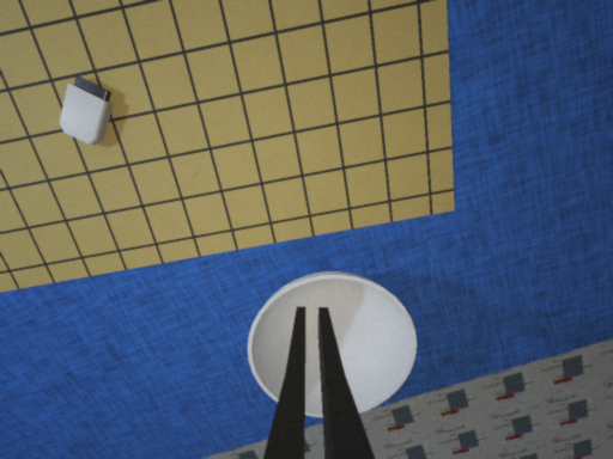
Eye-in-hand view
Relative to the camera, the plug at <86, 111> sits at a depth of 7.5 inches.
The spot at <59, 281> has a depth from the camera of 9.2 inches.
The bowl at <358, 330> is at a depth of 9.7 inches.
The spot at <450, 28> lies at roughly 7.4 inches from the camera.
